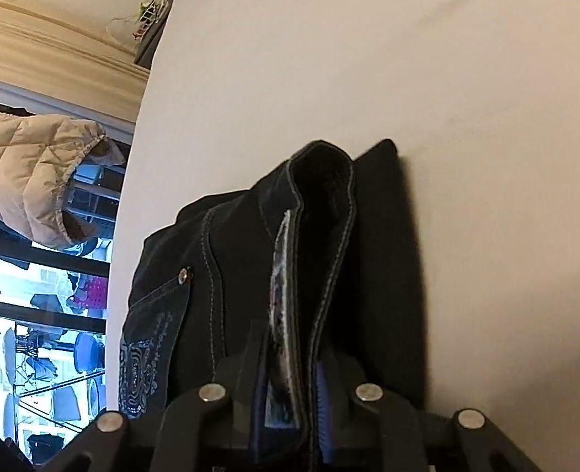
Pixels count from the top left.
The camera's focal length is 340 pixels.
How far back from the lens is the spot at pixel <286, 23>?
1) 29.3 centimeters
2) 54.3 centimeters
1)
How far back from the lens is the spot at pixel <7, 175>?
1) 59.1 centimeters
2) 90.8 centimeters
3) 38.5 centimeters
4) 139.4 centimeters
2)
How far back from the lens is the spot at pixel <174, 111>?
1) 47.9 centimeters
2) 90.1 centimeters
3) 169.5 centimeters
1)
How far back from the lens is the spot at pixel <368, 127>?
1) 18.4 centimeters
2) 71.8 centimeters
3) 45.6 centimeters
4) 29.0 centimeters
1)
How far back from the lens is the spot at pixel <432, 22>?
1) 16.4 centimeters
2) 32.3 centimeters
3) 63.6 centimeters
1)
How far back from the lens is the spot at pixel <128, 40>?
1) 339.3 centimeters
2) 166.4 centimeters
2)
